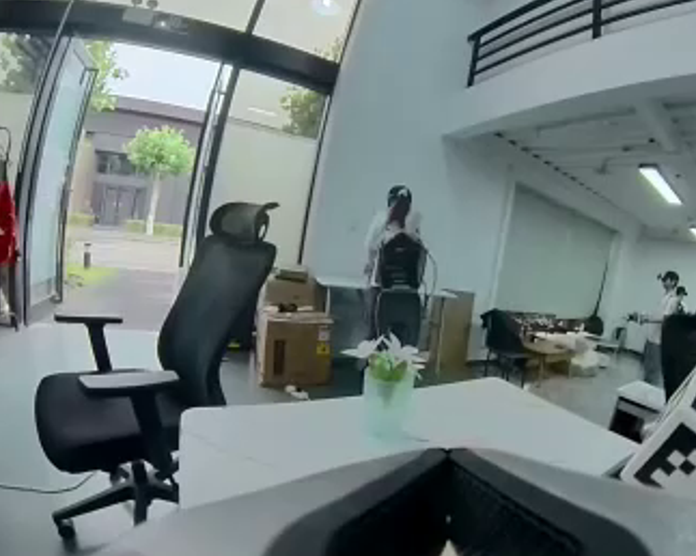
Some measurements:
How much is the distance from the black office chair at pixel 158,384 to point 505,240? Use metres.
3.58 meters or so.
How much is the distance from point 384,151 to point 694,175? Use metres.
3.15 meters or so.
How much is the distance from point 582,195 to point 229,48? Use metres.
4.52 meters or so.
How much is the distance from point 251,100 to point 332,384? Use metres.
2.43 meters or so.
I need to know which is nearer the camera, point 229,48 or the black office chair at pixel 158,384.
It's the black office chair at pixel 158,384.
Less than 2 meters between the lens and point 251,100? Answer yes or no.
no
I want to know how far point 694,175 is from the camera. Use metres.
Roughly 1.96 meters.
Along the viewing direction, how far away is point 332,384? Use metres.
About 2.27 meters from the camera.
